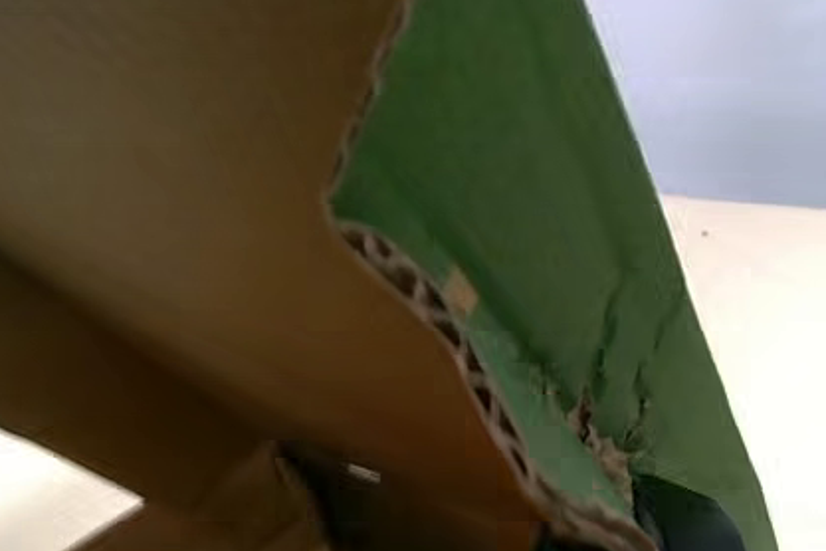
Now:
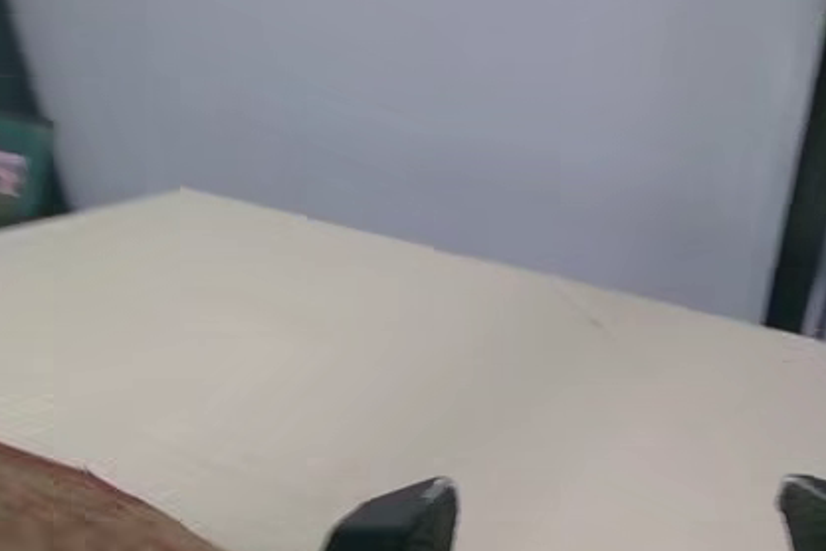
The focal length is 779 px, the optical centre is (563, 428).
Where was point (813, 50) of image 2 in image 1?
out of view
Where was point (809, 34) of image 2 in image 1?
out of view
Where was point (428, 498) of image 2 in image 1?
on the gripper
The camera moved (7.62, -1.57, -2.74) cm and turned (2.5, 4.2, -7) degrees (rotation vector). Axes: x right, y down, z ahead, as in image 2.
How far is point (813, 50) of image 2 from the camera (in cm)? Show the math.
In image 1: out of view, so can't triangulate
Estimated depth ≈ 67.4 cm
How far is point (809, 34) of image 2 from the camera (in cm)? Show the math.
In image 1: out of view, so can't triangulate
Estimated depth ≈ 66.8 cm
